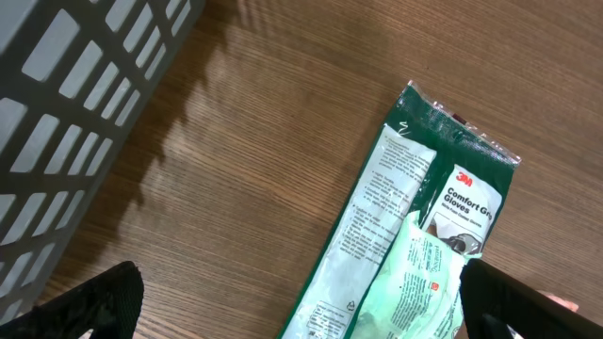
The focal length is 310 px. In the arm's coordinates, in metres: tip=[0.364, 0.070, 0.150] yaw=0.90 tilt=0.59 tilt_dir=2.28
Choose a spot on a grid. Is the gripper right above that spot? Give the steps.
Grid: at (89, 50)
Where the gripper would land: (274, 234)
Gap right in the image ~ -0.090 m
Gap up in the image ~ 0.089 m
Image right, in the arm's axes = (cos(yaw), sin(yaw)) = (cos(0.90), sin(0.90)) = (0.622, 0.783)
Image up, in the arm's axes = (-sin(yaw), cos(yaw)) = (-0.783, 0.622)
Move = gap right * image right + gap up * image up = -0.090 * (0.622, 0.783) + 0.089 * (-0.783, 0.622) = (-0.126, -0.015) m
Target = tip + move = (0.364, 0.070) + (-0.126, -0.015) = (0.238, 0.055) m
Distance to move = sqrt((-0.126)**2 + (-0.015)**2) = 0.127 m
Lined up (within 0.02 m)? 0.127 >= 0.02, so no
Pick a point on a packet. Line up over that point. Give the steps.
Packet: at (430, 146)
Where the gripper would land: (274, 234)
Gap right in the image ~ 0.135 m
Gap up in the image ~ 0.078 m
Image right, in the arm's axes = (cos(yaw), sin(yaw)) = (cos(0.90), sin(0.90)) = (0.622, 0.783)
Image up, in the arm's axes = (-sin(yaw), cos(yaw)) = (-0.783, 0.622)
Move = gap right * image right + gap up * image up = 0.135 * (0.622, 0.783) + 0.078 * (-0.783, 0.622) = (0.023, 0.154) m
Target = tip + move = (0.364, 0.070) + (0.023, 0.154) = (0.387, 0.224) m
Distance to move = sqrt(0.023**2 + 0.154**2) = 0.156 m
Lined up to begin with (within 0.02 m)? 0.156 >= 0.02, so no
